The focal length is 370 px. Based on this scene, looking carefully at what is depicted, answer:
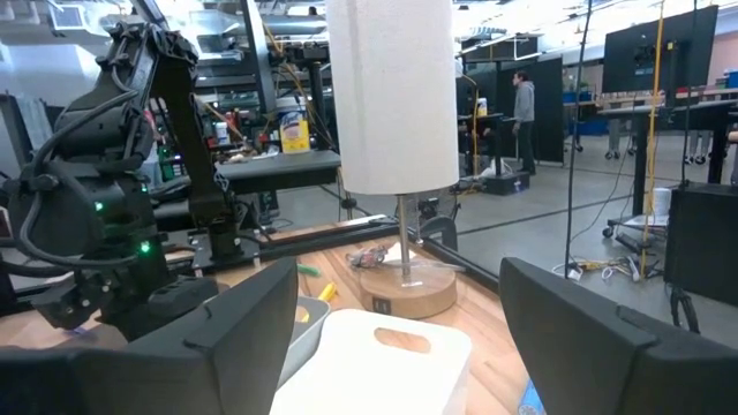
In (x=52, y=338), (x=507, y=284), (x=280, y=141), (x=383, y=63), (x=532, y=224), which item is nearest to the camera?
(x=507, y=284)

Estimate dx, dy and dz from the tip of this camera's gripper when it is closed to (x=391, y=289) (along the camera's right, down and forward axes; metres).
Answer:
(0.026, 0.090, 0.400)

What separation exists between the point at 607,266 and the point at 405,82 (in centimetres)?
274.5

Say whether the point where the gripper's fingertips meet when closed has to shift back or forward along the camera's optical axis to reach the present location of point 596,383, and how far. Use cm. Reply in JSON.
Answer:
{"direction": "back", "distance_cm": 4.0}

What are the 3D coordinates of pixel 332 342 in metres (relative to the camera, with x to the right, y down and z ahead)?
(-0.030, 0.122, 0.345)

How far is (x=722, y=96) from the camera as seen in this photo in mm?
2598

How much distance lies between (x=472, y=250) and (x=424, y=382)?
2.923m

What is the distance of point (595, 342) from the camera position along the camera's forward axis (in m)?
0.069

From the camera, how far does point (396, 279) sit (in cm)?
53.7

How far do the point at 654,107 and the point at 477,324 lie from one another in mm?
2697

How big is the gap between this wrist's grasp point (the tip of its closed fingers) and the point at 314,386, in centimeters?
23.6

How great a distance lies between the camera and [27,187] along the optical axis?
0.292 metres

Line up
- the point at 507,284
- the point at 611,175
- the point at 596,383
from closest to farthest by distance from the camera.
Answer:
the point at 596,383
the point at 507,284
the point at 611,175

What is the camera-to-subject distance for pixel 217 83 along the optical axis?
171.78 inches

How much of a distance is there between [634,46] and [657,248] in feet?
4.590

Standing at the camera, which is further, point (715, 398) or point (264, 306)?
point (264, 306)

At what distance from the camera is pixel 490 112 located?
16.578 ft

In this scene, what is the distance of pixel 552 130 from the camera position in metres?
4.538

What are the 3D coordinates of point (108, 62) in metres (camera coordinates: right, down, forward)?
(-0.288, -0.167, 0.416)

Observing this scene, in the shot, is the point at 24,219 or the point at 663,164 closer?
the point at 24,219

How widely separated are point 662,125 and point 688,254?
36.67 inches

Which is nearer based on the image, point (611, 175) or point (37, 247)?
point (37, 247)

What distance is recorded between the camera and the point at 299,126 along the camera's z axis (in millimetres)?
1468

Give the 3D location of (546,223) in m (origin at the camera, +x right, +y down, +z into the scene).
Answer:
(1.741, 0.119, 3.568)

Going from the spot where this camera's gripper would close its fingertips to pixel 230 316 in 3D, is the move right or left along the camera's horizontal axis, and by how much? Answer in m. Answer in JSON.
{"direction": "left", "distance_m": 0.035}

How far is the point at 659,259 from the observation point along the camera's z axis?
8.089ft

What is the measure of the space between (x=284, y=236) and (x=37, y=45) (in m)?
5.682
